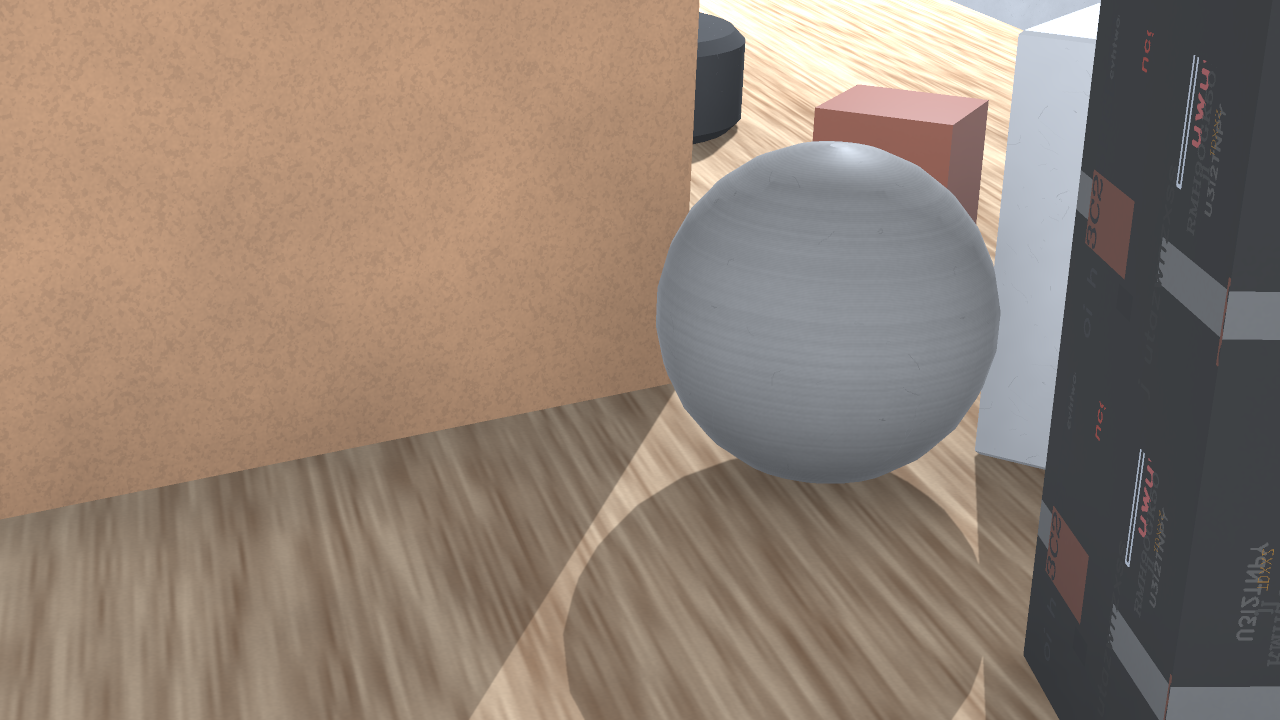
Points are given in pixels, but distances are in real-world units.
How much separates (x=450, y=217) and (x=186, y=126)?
6.0 cm

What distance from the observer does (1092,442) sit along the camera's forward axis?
0.280 metres

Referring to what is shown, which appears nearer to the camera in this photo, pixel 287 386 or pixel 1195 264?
pixel 1195 264

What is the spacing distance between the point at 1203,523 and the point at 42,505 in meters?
0.213

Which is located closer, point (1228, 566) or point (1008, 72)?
point (1228, 566)

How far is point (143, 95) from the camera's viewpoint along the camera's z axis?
0.341 metres

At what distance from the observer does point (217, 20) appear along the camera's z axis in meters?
0.344

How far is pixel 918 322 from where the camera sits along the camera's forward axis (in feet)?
1.130

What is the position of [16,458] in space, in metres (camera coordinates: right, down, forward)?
(-0.113, 0.018, 0.347)

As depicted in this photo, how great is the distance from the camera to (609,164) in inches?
15.88

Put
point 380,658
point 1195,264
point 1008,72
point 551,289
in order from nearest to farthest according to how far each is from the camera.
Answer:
point 1195,264
point 380,658
point 551,289
point 1008,72

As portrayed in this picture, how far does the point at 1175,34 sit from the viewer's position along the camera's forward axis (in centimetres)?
24.8

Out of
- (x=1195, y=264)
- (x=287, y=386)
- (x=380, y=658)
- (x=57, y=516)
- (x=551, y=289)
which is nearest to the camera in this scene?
(x=1195, y=264)

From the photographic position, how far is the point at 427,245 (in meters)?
0.384

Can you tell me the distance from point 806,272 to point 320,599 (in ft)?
0.337

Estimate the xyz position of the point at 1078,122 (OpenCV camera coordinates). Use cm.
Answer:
(8.4, -4.6, 36.7)

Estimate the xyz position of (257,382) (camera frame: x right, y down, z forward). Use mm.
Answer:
(-74, 4, 371)

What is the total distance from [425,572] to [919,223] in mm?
109

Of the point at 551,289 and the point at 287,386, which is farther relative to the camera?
the point at 551,289

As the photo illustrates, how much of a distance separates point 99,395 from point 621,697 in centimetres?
12.1

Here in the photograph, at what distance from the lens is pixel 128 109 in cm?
34.0

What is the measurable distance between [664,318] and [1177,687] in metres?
0.144

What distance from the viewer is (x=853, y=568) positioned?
0.344m
